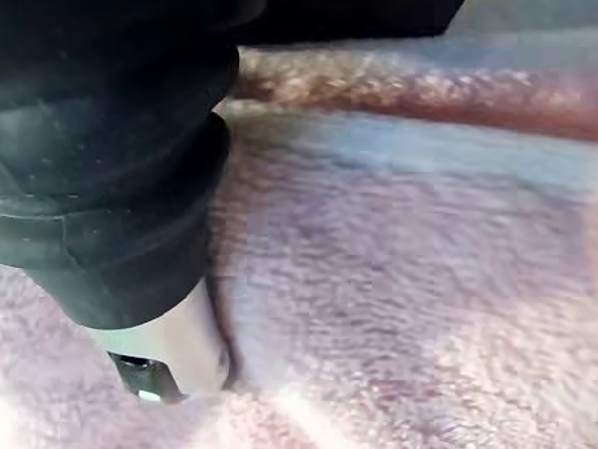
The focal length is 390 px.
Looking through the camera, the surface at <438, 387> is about 3.5 in away.
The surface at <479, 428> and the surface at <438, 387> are 0.5 in apart.
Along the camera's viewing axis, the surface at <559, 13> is 3.2 in out.
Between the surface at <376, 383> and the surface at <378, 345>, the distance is 0.3 in.
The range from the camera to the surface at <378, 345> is 3.5 in.
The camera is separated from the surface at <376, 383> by 3.5 in.
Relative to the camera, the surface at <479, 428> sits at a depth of 3.5 in.
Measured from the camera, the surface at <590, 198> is 3.1 in away.
